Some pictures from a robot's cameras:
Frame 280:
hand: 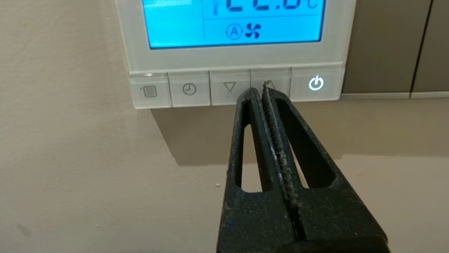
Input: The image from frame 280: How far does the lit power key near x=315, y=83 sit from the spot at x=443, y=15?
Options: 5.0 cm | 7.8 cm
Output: 5.0 cm
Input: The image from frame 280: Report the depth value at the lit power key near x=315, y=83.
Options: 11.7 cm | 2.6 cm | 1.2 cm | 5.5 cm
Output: 11.7 cm
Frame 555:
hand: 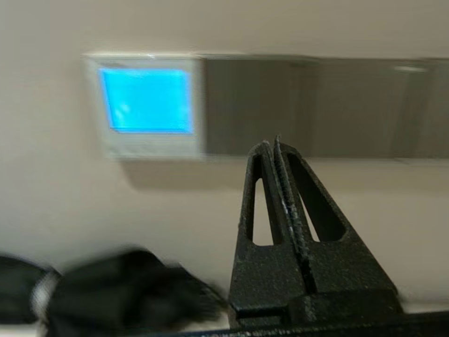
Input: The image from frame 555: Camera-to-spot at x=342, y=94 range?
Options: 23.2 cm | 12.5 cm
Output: 23.2 cm
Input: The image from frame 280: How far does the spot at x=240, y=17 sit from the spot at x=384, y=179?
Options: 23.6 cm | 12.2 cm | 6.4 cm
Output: 12.2 cm
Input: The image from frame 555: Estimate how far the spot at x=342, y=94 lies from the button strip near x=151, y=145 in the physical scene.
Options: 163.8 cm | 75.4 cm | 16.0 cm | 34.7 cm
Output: 16.0 cm
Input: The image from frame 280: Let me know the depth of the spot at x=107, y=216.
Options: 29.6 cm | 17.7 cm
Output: 17.7 cm
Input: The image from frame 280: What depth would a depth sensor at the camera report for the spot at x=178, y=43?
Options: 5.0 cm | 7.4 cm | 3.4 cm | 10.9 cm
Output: 10.9 cm
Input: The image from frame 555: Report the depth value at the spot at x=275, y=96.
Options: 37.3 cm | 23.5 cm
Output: 23.5 cm
